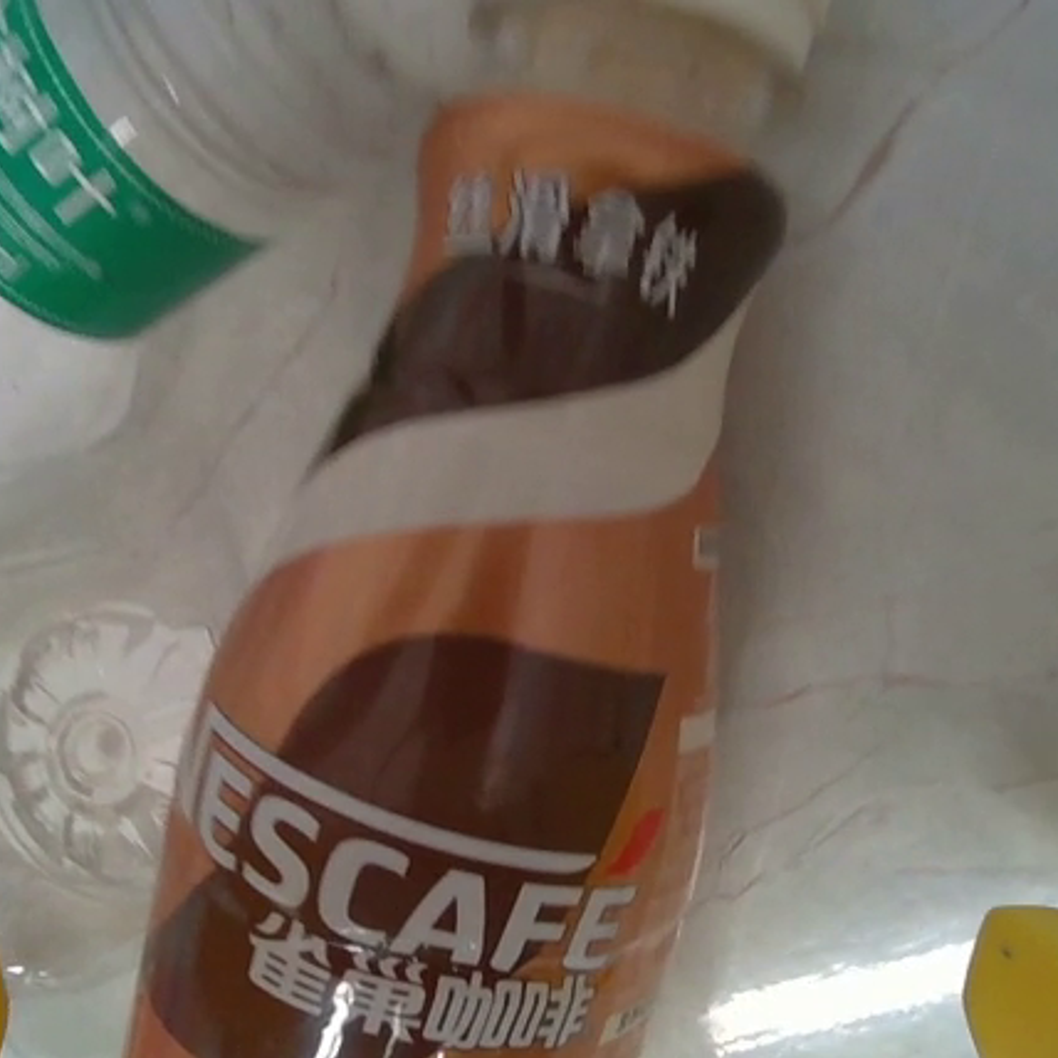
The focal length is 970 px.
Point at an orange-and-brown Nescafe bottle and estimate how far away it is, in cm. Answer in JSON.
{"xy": [431, 851], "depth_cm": 8.3}
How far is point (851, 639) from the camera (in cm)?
11.4
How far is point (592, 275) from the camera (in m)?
0.084
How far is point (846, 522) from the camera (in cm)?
11.1
